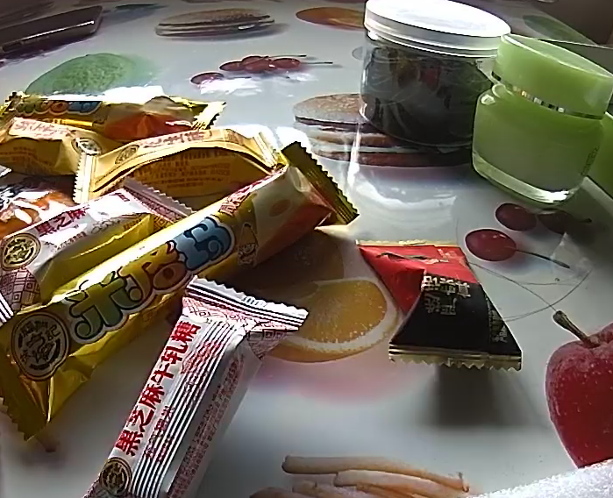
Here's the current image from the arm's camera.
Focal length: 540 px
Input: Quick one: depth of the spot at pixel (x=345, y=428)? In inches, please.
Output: 5.4 inches
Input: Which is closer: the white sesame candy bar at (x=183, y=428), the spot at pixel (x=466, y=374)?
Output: the white sesame candy bar at (x=183, y=428)
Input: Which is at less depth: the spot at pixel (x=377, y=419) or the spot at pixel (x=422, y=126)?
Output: the spot at pixel (x=377, y=419)
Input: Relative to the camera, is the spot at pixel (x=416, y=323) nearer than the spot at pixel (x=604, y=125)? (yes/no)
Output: yes
